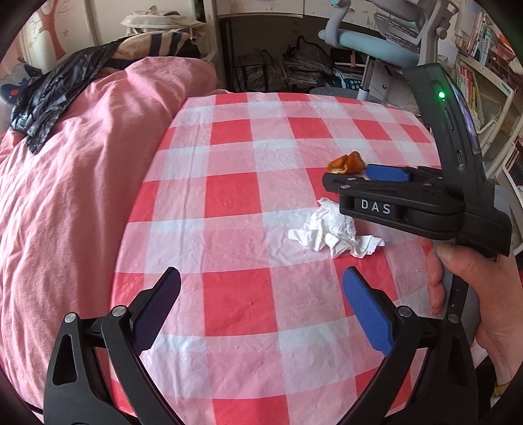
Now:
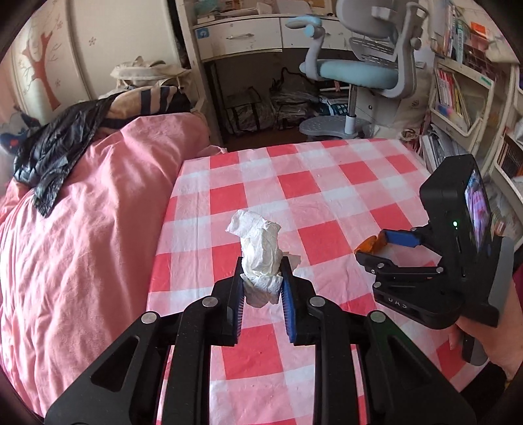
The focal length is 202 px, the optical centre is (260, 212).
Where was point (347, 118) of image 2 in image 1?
[360, 91]
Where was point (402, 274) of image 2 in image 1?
moved
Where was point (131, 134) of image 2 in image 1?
[136, 71]
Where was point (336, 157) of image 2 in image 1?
[350, 112]
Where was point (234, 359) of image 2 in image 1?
[218, 309]
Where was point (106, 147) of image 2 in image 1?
[107, 83]
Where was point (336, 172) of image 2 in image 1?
[349, 124]
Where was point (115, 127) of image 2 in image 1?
[120, 68]
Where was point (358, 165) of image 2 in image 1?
[372, 124]
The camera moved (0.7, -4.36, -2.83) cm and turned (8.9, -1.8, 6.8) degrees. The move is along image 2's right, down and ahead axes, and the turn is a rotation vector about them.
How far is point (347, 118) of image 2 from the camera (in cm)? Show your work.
In image 1: (360, 91)
Lens distortion: too large to triangulate
Depth ≈ 77.8 cm
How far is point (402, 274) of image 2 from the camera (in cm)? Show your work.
In image 1: it moved, so can't triangulate
Depth ≈ 13.6 cm
